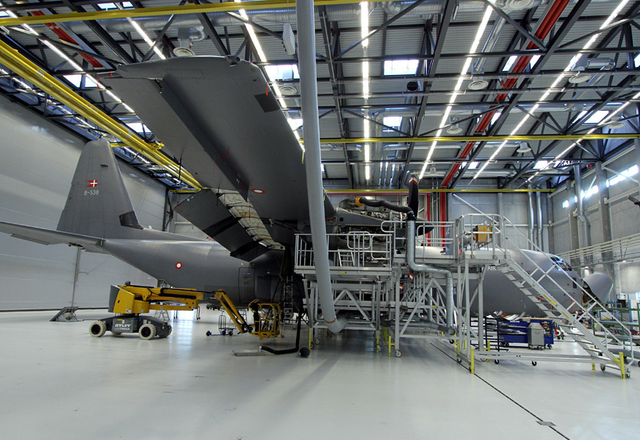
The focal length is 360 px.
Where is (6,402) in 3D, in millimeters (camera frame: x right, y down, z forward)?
(-3720, 2174, 4121)

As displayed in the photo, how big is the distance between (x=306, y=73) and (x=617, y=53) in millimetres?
15176

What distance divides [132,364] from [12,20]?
12.8m

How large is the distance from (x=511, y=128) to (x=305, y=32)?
65.6ft

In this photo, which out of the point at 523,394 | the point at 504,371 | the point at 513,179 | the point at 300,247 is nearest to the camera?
the point at 523,394

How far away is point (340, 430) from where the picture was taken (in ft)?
11.9

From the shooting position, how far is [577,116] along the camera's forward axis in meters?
18.9

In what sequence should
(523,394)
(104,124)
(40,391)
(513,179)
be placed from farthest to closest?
(513,179)
(104,124)
(523,394)
(40,391)

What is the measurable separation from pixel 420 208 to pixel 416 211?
57.8 feet

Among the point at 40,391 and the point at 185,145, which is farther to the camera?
the point at 185,145

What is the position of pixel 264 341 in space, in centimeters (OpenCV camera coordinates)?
(-168, 370, 1071)

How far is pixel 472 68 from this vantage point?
15.1 meters

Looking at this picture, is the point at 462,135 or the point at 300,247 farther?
the point at 462,135

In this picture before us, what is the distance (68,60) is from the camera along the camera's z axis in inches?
591

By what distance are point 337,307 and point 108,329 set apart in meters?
6.89

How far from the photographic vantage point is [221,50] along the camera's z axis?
1369cm

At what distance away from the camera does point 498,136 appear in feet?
61.6

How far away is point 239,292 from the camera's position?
12.6 m

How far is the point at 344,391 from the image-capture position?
521 centimetres

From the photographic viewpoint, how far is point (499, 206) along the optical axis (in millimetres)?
26998

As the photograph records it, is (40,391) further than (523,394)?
No

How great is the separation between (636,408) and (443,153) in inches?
756

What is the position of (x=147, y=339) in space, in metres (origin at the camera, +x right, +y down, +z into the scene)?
(-4.88, 3.40, 9.94)
